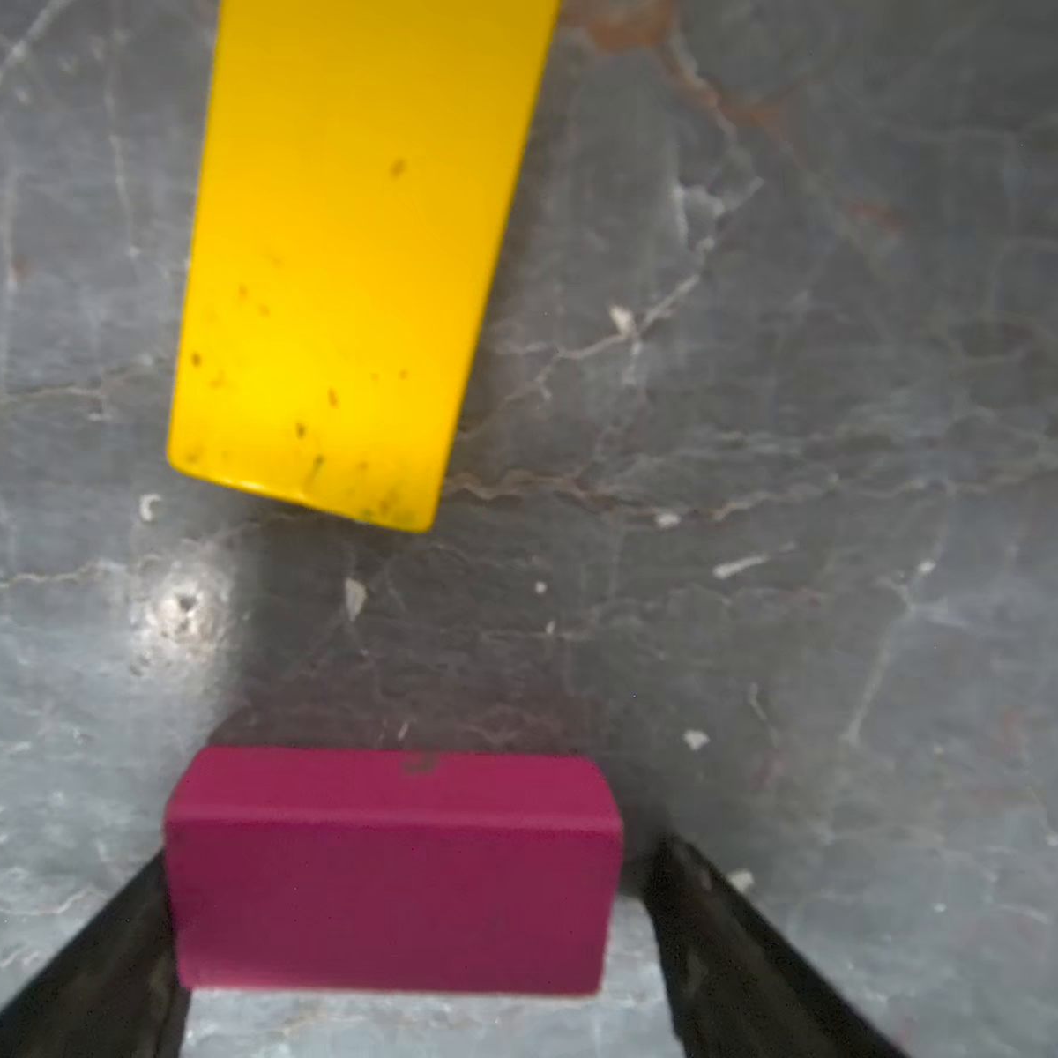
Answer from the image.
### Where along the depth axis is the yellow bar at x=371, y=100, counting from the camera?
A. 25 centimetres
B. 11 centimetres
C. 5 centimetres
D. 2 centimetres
C. 5 centimetres

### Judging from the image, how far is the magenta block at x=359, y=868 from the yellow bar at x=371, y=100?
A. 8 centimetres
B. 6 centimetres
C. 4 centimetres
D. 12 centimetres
A. 8 centimetres

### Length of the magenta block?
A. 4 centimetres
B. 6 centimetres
B. 6 centimetres

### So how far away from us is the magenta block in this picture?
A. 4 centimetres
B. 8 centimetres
B. 8 centimetres

